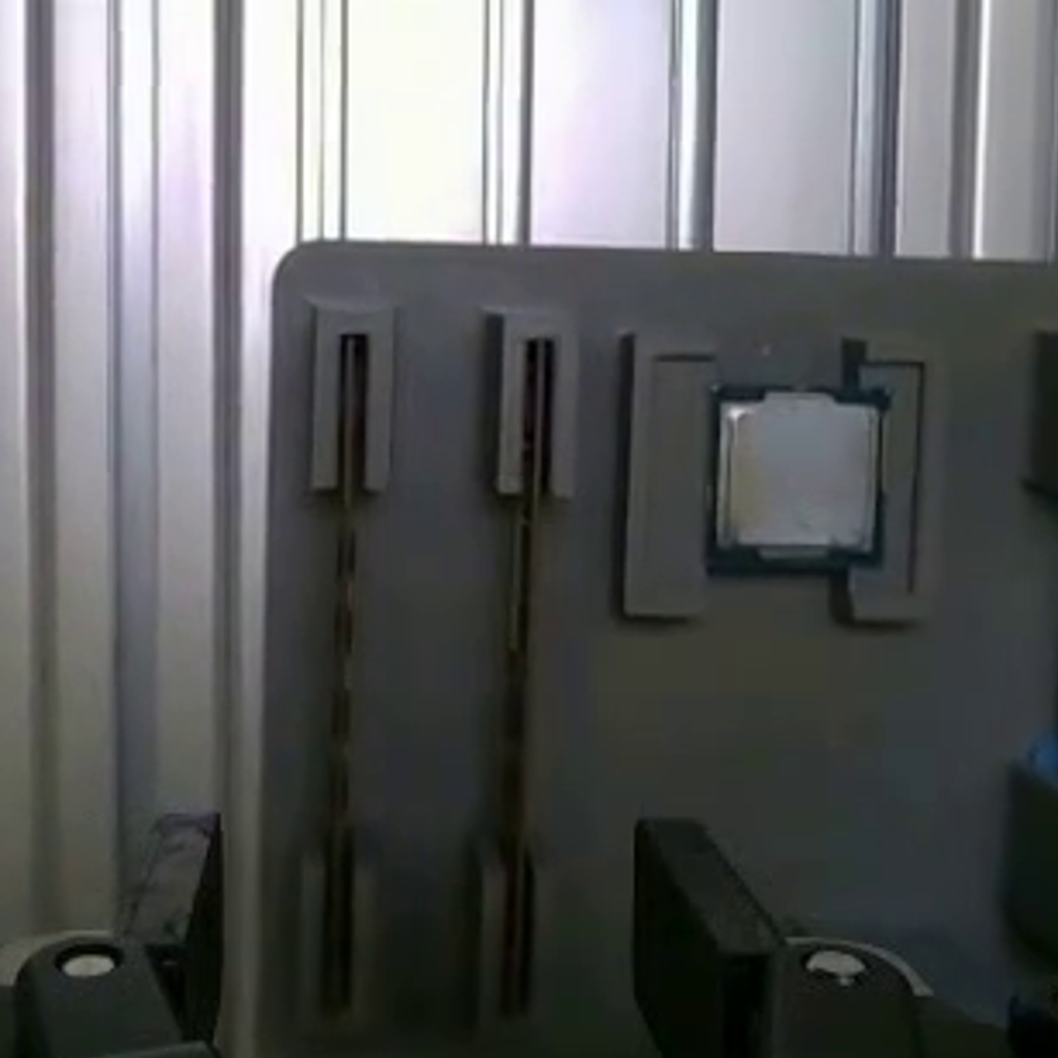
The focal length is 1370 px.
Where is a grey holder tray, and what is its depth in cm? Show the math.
Position in the image: (839, 718)
Edge pixels: (267, 721), (1042, 739)
Size in pixels = √((1042 − 267)² + (739 − 721)²) = 775 px
Physical size ≈ 16.5 cm
Depth = focal length × physical size / size in pixels = 1370 × 16.5 / 775 = 29.2 cm
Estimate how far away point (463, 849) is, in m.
0.287
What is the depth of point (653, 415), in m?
0.274
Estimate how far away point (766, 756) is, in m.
0.288
